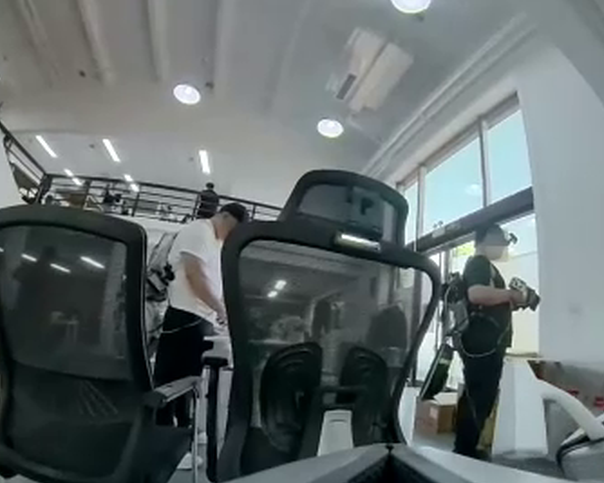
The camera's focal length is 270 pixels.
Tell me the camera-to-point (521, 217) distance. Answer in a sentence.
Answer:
The distance from the camera to point (521, 217) is 9.0ft.
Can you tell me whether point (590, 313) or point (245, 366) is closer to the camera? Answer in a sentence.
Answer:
In the comparison between point (590, 313) and point (245, 366), the closer to the camera is point (245, 366).
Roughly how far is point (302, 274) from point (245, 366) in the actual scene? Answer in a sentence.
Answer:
The actual distance between point (302, 274) and point (245, 366) is close to 0.8ft.
